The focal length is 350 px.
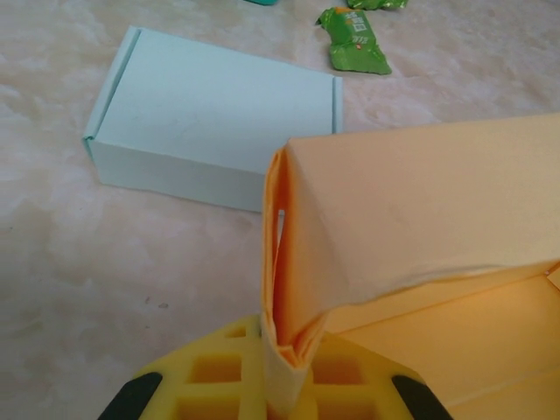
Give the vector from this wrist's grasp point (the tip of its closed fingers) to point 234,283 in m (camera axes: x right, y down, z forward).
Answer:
(-0.025, 0.010, 0.120)

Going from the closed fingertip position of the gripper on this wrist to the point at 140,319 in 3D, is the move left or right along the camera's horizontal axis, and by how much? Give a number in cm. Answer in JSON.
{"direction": "left", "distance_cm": 7.6}

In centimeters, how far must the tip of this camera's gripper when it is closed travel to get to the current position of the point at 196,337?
11.7

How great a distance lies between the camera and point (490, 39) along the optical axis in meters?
0.41

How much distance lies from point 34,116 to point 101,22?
10.9 cm

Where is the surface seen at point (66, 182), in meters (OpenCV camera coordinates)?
(-0.133, -0.019, 0.218)

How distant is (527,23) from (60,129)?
0.57m

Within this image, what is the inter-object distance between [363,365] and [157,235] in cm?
17.5

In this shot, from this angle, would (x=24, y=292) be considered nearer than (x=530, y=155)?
No

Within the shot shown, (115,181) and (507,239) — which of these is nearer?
(507,239)

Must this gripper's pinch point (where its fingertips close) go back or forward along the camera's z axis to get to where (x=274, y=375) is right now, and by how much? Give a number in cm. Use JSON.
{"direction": "back", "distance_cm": 3.5}

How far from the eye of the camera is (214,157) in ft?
0.66

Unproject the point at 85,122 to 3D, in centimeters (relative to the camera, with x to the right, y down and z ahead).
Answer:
(-13.3, -6.3, 24.0)

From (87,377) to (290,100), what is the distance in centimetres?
20.3

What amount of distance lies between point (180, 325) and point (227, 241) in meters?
0.06

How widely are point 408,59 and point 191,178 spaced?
0.920ft

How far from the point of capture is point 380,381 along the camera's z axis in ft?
0.20

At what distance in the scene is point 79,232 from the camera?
8.11 inches

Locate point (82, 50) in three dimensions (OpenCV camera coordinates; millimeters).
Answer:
(-151, -128, 268)

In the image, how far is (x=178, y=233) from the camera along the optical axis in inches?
8.65

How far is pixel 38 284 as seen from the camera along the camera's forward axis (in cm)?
18.8

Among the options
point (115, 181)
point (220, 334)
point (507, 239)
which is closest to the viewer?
point (507, 239)

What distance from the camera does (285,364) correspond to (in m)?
0.06

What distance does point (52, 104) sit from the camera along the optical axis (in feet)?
0.79

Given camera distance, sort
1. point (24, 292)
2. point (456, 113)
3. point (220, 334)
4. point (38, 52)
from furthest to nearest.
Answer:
point (456, 113) > point (38, 52) > point (24, 292) > point (220, 334)

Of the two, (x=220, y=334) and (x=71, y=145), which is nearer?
(x=220, y=334)

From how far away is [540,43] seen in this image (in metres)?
0.44
